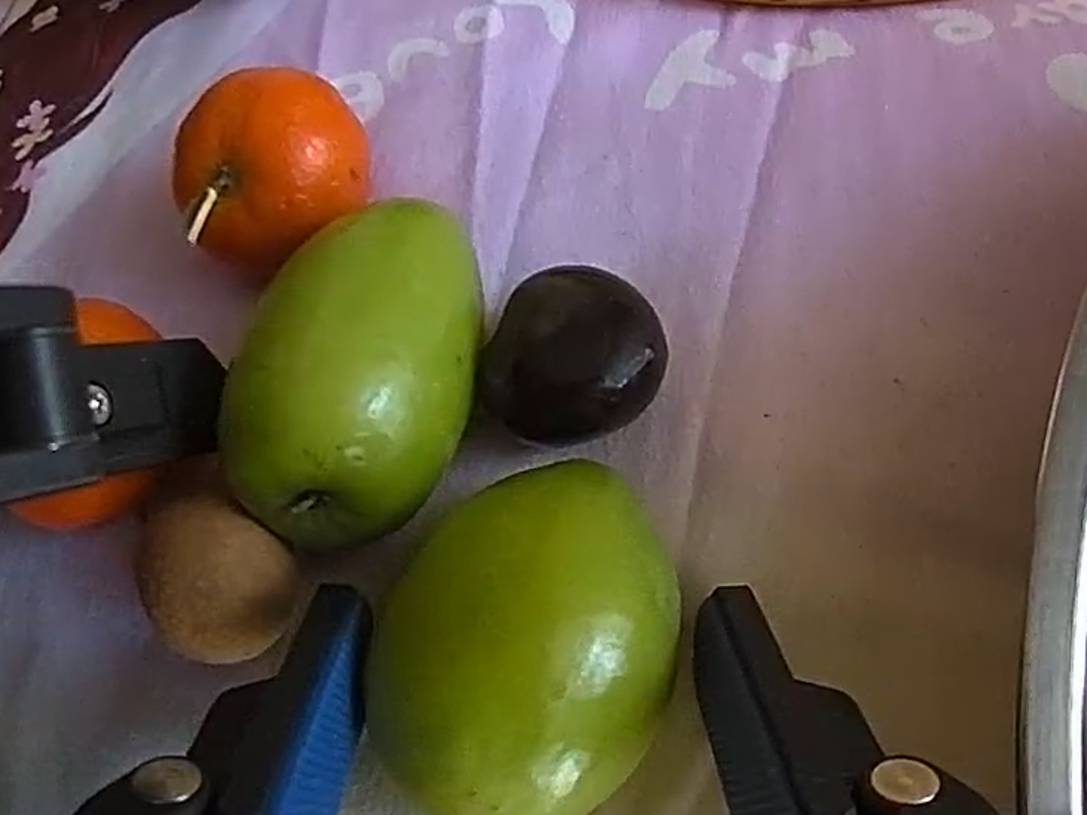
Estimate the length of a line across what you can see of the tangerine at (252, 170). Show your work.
Actual size ≈ 3.4 cm
Endpoints: (187, 219), (346, 101)
Apparent size = √((346 − 187)² + (219 − 101)²) = 198 px
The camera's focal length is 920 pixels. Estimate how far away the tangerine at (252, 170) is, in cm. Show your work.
Distance from the camera = focal length × actual size ÷ apparent size = 920 × 3.4 ÷ 198 = 15.8 cm
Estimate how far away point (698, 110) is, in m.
0.168
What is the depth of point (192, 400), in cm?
13.4
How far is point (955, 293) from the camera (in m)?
0.140
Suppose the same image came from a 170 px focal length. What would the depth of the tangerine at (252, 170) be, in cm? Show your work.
Distance from the camera = focal length × actual size ÷ apparent size = 170 × 3.4 ÷ 198 = 2.9 cm
